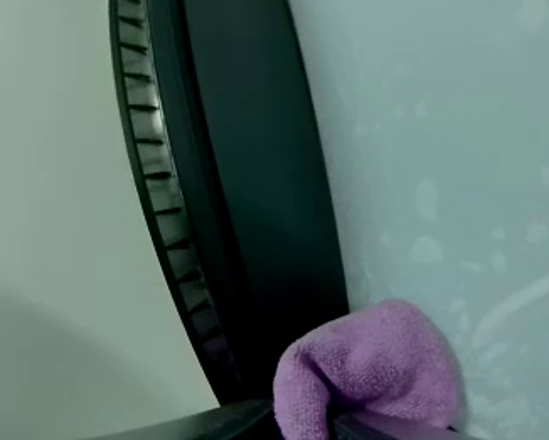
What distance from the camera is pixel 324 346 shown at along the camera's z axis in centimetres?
9.0

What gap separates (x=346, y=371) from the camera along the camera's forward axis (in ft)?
0.28

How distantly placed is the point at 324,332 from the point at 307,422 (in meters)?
0.04

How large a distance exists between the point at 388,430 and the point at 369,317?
1.78 inches

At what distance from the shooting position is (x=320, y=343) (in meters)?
0.09

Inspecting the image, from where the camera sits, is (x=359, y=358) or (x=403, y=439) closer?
(x=403, y=439)

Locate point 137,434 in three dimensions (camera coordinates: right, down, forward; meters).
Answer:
(-0.046, 0.062, 0.058)

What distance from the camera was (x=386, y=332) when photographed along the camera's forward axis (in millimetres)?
88

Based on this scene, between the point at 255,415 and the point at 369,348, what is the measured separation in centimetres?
5.2

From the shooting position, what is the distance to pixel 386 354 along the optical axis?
84 mm

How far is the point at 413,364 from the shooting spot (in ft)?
0.26

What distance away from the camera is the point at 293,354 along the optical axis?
0.09 metres

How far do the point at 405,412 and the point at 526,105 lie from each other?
0.364 ft

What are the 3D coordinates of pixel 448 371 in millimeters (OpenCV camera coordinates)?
(71, 60, 76)

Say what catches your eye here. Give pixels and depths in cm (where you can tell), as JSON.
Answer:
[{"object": "purple cloth", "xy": [356, 390], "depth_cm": 8.1}, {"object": "frosted window glass", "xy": [529, 152]}]

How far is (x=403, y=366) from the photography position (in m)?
0.08
